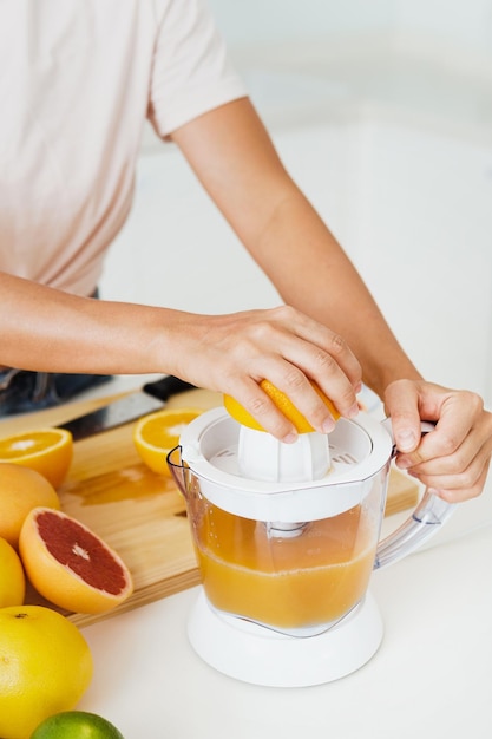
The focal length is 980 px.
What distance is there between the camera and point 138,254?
271cm

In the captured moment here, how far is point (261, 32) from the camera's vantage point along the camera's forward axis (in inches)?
119

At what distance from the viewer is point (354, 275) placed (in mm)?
1253

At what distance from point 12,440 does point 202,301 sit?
1.68 metres

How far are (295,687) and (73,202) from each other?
83 centimetres

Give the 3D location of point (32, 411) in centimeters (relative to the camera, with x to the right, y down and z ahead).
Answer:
(-30, 6, 137)

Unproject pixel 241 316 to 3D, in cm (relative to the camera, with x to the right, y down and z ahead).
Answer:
(0, -5, 92)

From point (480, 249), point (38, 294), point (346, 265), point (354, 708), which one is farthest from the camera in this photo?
point (480, 249)

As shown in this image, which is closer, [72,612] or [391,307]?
[72,612]

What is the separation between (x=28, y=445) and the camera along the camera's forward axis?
1.17 m

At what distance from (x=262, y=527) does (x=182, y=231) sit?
1993mm

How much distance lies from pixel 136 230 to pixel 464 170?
35.2 inches

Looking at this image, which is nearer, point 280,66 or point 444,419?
point 444,419

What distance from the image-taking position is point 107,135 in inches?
56.1

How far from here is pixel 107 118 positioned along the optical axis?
1.41 m

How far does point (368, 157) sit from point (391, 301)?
444mm

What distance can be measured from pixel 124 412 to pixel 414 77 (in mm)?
2158

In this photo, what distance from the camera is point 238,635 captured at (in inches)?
34.6

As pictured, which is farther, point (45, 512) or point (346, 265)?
point (346, 265)

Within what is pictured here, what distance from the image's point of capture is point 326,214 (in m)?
3.00

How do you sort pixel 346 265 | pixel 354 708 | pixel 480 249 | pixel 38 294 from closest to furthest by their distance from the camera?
pixel 354 708, pixel 38 294, pixel 346 265, pixel 480 249

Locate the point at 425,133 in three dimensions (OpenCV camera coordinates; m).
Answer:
(0.50, -0.65, 2.71)

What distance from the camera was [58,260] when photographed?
1.49m
